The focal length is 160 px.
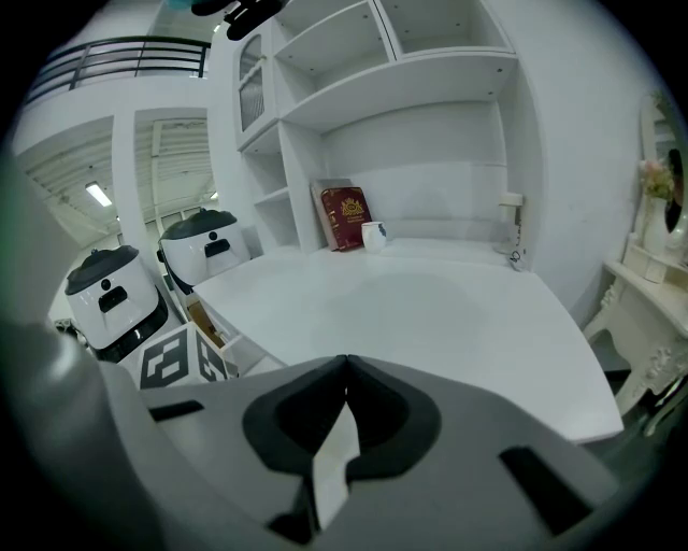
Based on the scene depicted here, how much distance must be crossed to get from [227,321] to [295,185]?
1.617 feet

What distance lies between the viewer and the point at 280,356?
0.188 m

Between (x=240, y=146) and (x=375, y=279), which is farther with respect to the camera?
(x=240, y=146)

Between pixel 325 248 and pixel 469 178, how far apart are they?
613 mm

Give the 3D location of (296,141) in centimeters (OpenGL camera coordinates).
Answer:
(-18.9, 49.7, -49.1)

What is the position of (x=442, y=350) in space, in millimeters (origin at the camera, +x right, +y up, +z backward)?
(111, -88, -163)

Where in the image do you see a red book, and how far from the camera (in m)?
[347,202], 0.573 m

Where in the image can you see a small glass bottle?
(517, 235)

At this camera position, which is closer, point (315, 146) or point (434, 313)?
point (434, 313)

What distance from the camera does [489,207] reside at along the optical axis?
1.409 feet

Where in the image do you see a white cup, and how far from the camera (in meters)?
[372, 235], 0.482 meters

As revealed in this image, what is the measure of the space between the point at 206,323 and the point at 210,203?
6067 millimetres

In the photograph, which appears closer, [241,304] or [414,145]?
[241,304]

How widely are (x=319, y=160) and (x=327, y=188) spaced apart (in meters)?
0.170

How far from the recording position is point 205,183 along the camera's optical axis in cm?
342.5

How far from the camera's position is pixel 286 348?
20.1cm

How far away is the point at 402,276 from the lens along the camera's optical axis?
348 mm

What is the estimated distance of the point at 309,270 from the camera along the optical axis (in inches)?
18.17

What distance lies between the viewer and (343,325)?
0.760 ft

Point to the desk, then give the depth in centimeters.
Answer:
(430, 301), 24.9 centimeters

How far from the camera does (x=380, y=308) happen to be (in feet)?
0.845
